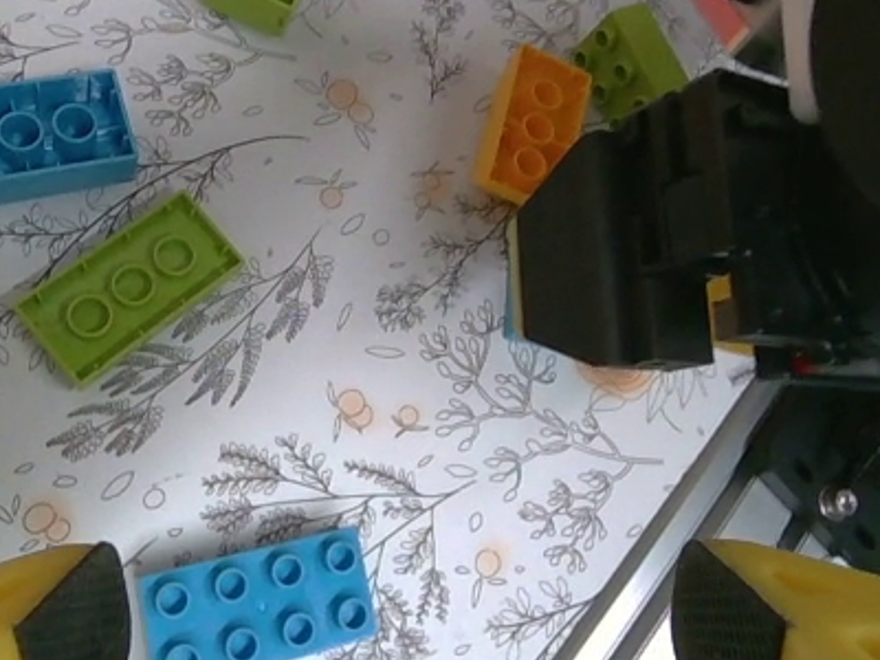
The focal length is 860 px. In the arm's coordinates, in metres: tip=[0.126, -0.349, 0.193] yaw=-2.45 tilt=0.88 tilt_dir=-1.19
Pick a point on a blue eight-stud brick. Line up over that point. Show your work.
Blue eight-stud brick: at (254, 606)
Where the gripper would land: (199, 594)
Gap right in the picture ≈ 0.015 m
Gap up in the picture ≈ -0.004 m
Picture right, in the arm's axes = (cos(yaw), sin(yaw)) = (cos(-2.45), sin(-2.45)) = (-0.770, -0.638)
Picture up, in the arm's axes = (-sin(yaw), cos(yaw)) = (0.638, -0.770)
Move = gap right * picture right + gap up * picture up = 0.015 * (-0.770, -0.638) + (-0.004) * (0.638, -0.770) = (-0.014, -0.006) m
Goal = tip + move = (0.126, -0.349) + (-0.014, -0.006) = (0.112, -0.355) m
Length of the move = sqrt((-0.014)^2 + (-0.006)^2) = 0.015 m
Lined up to begin with (within 0.02 m)? 0.015 < 0.02, so yes
